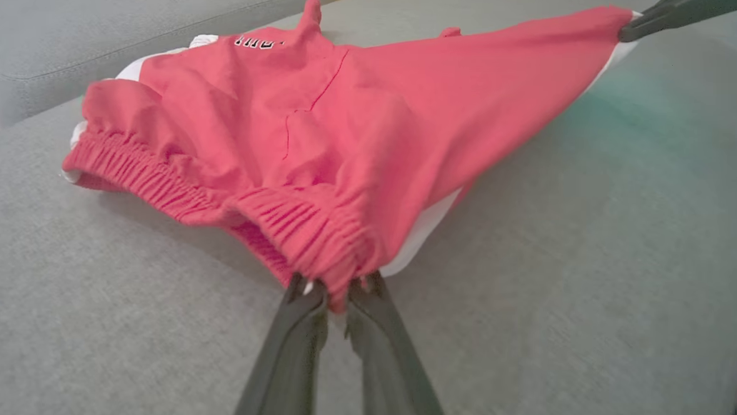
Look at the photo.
So how far is the point at (26, 88) from the garment at (320, 131)?
0.457m
Depth of the point at (18, 352) from the viewer?
0.123m
The point at (60, 335) from the point at (560, 342), distance?
0.216m
